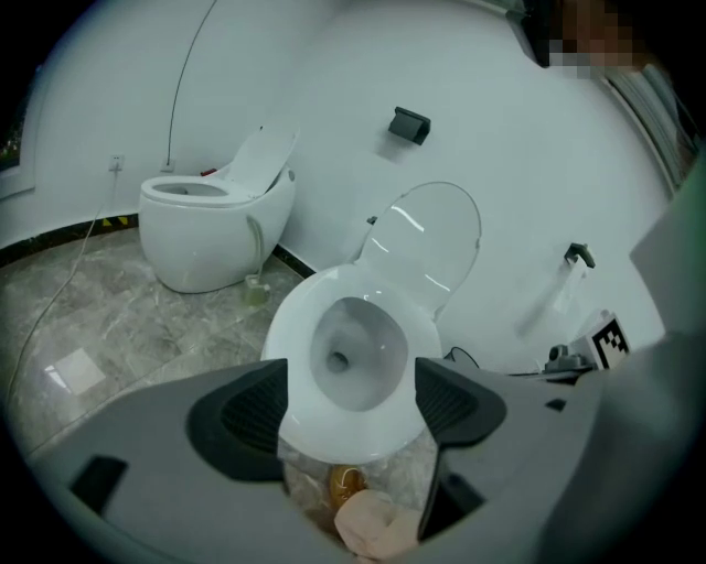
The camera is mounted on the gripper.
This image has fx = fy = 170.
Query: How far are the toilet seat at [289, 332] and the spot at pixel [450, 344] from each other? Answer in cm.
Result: 96.6
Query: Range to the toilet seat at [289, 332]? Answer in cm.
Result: 23.0
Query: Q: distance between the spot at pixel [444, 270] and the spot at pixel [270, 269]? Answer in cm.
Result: 94.8
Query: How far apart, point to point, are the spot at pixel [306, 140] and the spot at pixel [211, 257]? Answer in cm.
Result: 86.6
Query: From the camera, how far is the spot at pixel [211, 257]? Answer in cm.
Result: 50.4
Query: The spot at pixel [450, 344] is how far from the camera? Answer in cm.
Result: 86.5
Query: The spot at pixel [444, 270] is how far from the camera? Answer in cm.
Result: 49.2
